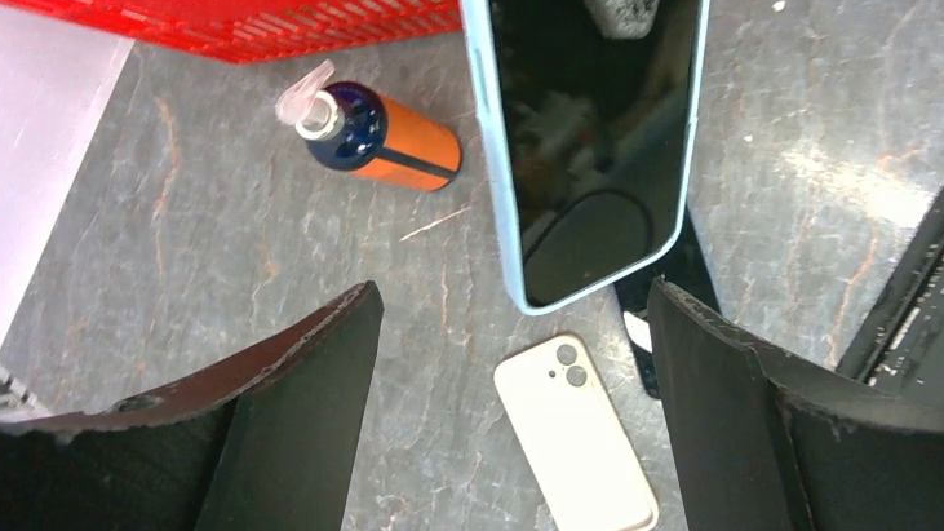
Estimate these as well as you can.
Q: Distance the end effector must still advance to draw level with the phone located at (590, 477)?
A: To be level with the phone located at (590, 477), the gripper must still advance 39 mm.
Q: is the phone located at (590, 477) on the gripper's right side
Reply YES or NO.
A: YES
